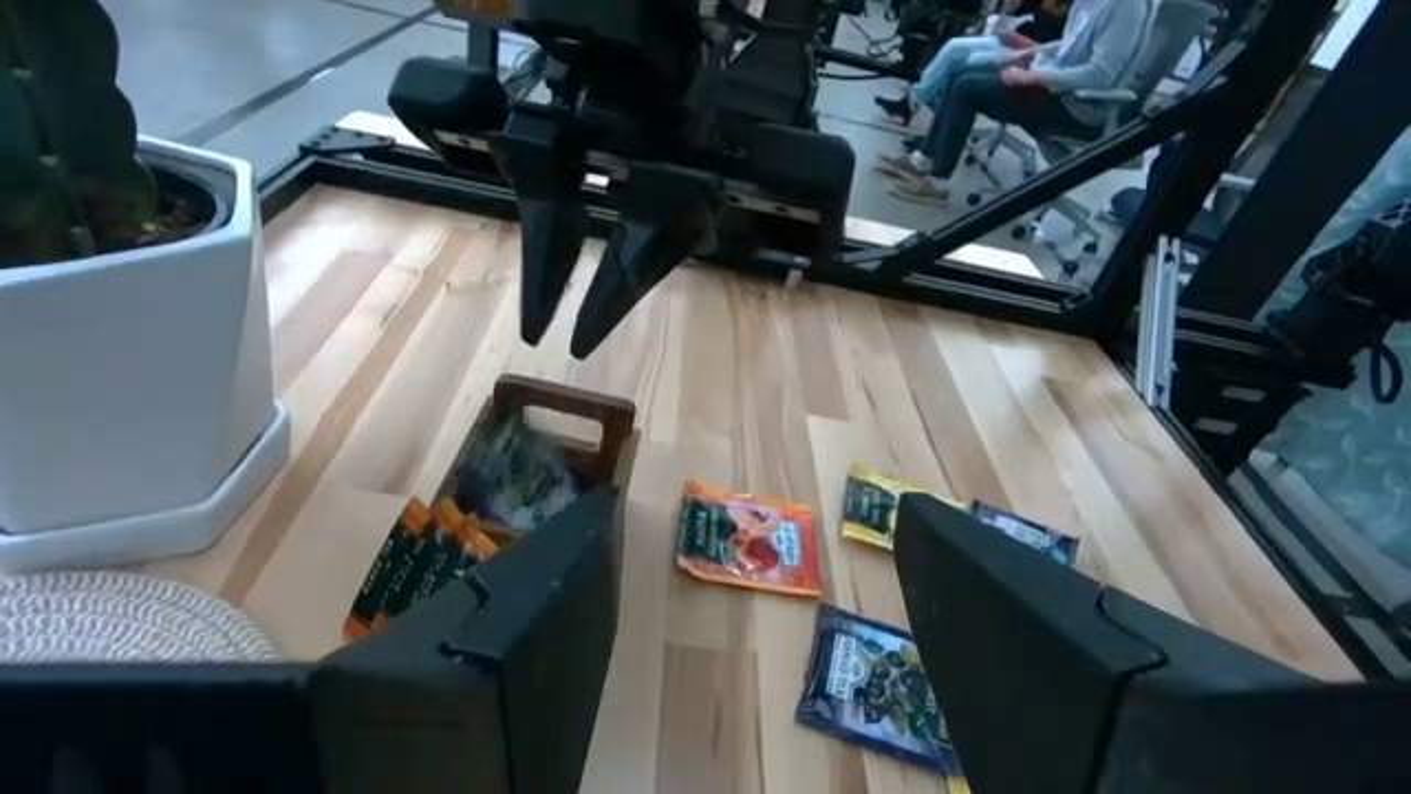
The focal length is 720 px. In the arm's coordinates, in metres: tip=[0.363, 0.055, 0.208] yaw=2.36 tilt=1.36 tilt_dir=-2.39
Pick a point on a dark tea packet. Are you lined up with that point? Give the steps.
Dark tea packet: at (516, 484)
Where the gripper would land if it went straight down: below the image
Error right in the image: about -0.074 m
Error up in the image: about 0.177 m
Image right, in the arm's axes = (cos(yaw), sin(yaw)) = (cos(2.36), sin(2.36)) = (-0.710, 0.704)
Image up, in the arm's axes = (-sin(yaw), cos(yaw)) = (-0.704, -0.710)
Move = error right * image right + error up * image up = -0.074 * (-0.710, 0.704) + 0.177 * (-0.704, -0.710) = (-0.072, -0.178) m
Goal = tip + move = (0.363, 0.055) + (-0.072, -0.178) = (0.291, -0.123) m
Length of the move = sqrt((-0.072)^2 + (-0.178)^2) = 0.192 m
Lined up (within 0.02 m)? 0.192 >= 0.02, so no
